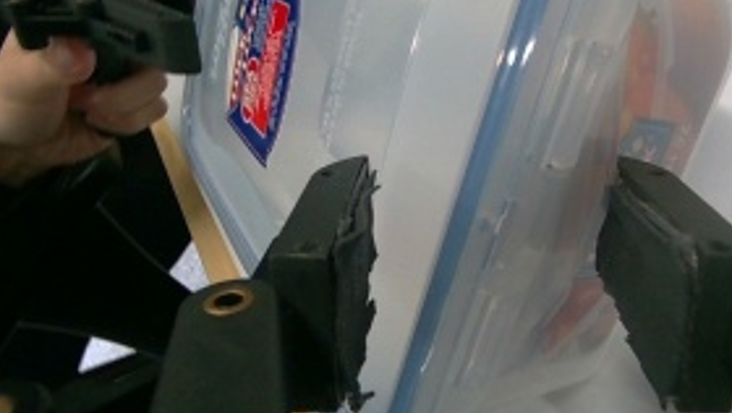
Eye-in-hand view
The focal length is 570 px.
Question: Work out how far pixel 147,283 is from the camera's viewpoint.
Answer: 51.5 cm

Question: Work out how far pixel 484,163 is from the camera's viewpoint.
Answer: 7.7 cm

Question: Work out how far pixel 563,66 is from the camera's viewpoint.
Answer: 7.6 cm

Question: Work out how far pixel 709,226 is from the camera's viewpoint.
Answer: 6.9 cm

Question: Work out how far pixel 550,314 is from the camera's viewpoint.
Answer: 10.2 cm

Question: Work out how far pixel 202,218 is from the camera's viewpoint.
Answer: 33.7 cm

